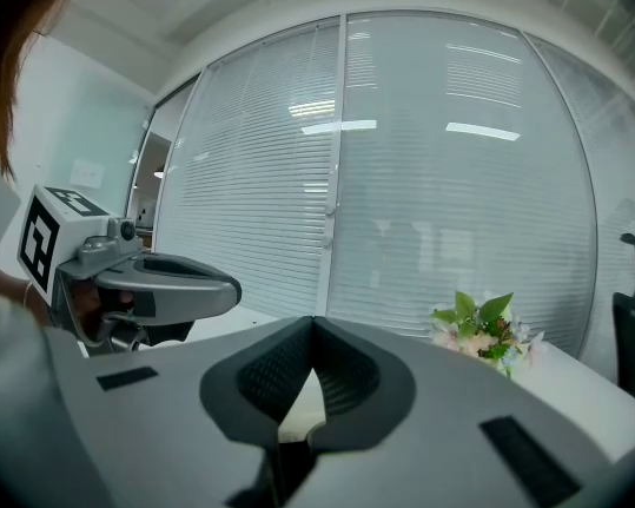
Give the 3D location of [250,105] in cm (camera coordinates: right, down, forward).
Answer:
(-33.5, -71.7, 65.8)

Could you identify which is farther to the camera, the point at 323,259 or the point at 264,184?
the point at 264,184

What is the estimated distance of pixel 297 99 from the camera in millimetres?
578

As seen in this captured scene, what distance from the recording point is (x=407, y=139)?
461mm

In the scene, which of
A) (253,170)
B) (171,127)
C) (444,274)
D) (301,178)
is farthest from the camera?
(171,127)

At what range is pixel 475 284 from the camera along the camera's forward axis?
1.391ft

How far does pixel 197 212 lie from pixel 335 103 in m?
0.786

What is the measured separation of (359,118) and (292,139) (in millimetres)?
262

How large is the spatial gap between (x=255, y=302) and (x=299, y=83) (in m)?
0.950

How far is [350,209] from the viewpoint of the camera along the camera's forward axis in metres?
0.531

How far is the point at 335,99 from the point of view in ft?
1.714

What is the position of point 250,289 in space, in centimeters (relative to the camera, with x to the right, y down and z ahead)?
(-25.2, 13.7, 64.8)

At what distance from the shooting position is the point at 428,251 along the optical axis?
1.540 feet

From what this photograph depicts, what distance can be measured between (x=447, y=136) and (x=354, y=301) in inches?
24.11

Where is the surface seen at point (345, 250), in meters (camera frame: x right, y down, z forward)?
(0.087, -0.010, 0.540)

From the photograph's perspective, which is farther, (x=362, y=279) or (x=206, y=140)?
(x=206, y=140)

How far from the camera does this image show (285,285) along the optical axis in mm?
601

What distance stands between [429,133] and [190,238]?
1093 mm

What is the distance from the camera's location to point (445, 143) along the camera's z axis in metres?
0.421

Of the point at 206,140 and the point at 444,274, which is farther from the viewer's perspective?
the point at 206,140

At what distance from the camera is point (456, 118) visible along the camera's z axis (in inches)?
15.62

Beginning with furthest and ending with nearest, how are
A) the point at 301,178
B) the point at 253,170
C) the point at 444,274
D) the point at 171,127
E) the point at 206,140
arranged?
the point at 171,127 > the point at 206,140 > the point at 253,170 > the point at 301,178 > the point at 444,274

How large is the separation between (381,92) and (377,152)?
0.266m
